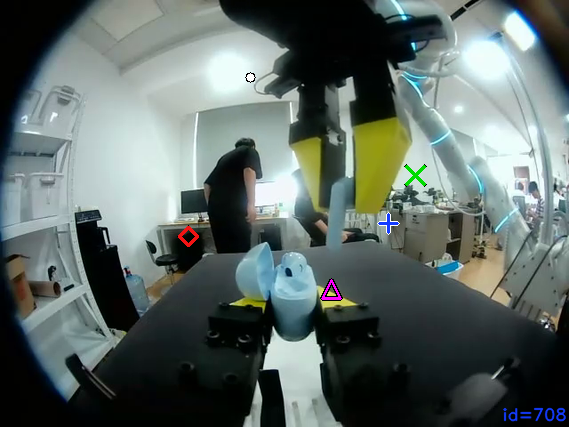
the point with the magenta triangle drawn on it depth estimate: 0.37 m
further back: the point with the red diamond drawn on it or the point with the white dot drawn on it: the point with the red diamond drawn on it
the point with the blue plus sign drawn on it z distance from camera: 2.10 m
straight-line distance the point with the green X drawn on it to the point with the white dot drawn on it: 3.00 m
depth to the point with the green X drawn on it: 2.69 m
